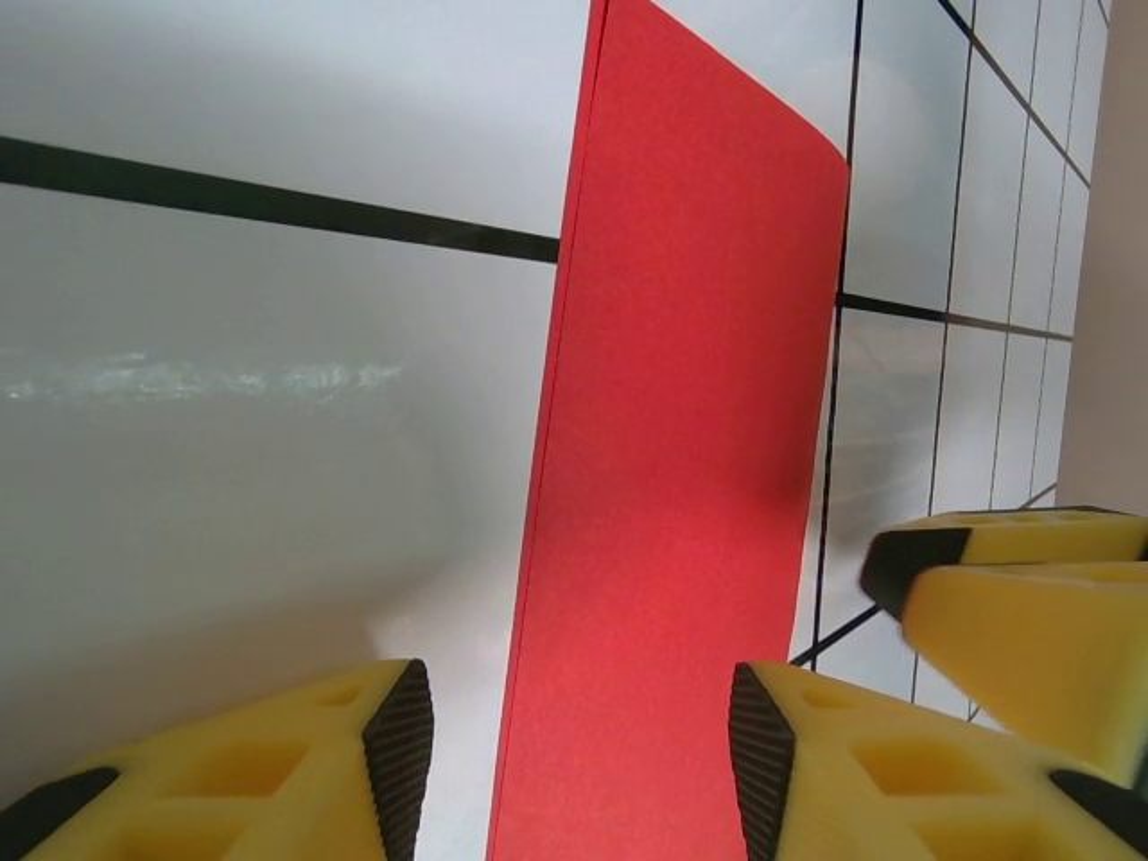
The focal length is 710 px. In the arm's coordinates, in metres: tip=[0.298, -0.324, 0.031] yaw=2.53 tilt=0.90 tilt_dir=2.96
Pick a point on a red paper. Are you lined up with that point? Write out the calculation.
Red paper: at (691, 449)
Where the gripper would land if it went straight down: (473, 648)
Offset right in the picture ≈ 0.057 m
Offset up in the picture ≈ 0.024 m
Picture right, in the arm's axes = (cos(yaw), sin(yaw)) = (cos(2.53), sin(2.53)) = (-0.819, 0.574)
Picture up, in the arm's axes = (-sin(yaw), cos(yaw)) = (-0.574, -0.819)
Move = offset right × picture right + offset up × picture up = 0.057 × (-0.819, 0.574) + 0.024 × (-0.574, -0.819) = (-0.060, 0.013) m
Target = tip + move = (0.298, -0.324) + (-0.060, 0.013) = (0.238, -0.311) m
Length of the move = √((-0.060)² + 0.013²) = 0.061 m
Lined up (within 0.02 m)? 0.061 ≥ 0.02, so no
